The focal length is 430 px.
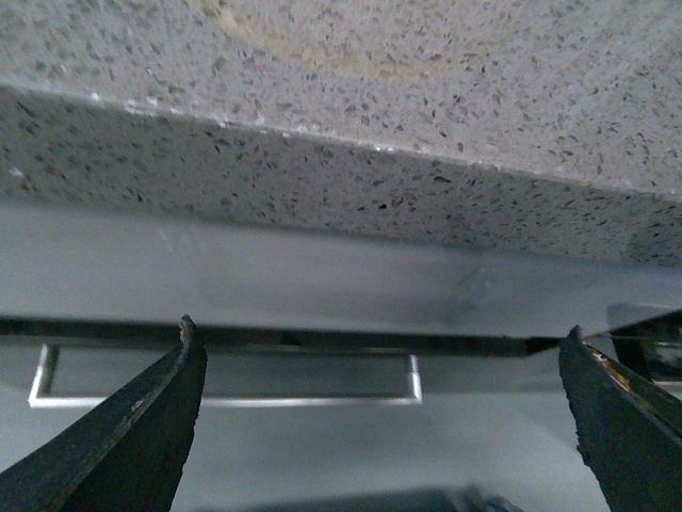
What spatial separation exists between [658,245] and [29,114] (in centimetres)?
17.4

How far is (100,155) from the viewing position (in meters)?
0.10

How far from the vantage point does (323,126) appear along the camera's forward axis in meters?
0.10

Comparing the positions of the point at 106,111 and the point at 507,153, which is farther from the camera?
the point at 507,153

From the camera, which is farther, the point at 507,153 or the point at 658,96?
the point at 658,96

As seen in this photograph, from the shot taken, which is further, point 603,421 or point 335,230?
point 335,230

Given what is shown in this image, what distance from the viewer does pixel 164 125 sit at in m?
0.09

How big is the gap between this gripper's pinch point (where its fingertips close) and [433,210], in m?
0.04

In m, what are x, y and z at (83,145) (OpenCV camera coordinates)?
(-0.058, -0.026, 0.095)

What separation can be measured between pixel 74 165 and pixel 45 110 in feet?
0.05

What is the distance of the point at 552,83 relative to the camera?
0.402 feet

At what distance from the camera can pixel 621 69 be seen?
132 millimetres

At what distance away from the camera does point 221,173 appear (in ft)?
0.34

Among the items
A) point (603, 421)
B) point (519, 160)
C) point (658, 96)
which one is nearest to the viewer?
point (603, 421)

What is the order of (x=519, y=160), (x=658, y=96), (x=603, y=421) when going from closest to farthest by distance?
(x=603, y=421) < (x=519, y=160) < (x=658, y=96)

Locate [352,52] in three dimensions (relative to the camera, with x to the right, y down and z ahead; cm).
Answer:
(0.3, -5.5, 11.1)

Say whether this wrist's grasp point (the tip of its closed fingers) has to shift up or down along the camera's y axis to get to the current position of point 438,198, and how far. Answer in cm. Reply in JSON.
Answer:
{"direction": "up", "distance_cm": 3.8}

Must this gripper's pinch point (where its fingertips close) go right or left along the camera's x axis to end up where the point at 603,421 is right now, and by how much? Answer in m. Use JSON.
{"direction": "right", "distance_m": 0.044}

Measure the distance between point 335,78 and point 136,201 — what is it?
60 mm

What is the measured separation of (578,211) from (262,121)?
8.7cm

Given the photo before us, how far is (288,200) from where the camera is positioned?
0.11 meters

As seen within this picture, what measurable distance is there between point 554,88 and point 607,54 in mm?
30

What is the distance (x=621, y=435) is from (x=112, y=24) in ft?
0.46

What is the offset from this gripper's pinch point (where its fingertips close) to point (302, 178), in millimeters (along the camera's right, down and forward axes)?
(-18, -42, 2)

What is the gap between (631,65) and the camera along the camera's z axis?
0.13m

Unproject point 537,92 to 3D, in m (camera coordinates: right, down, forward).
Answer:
(0.056, -0.048, 0.120)

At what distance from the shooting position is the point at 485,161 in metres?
0.10
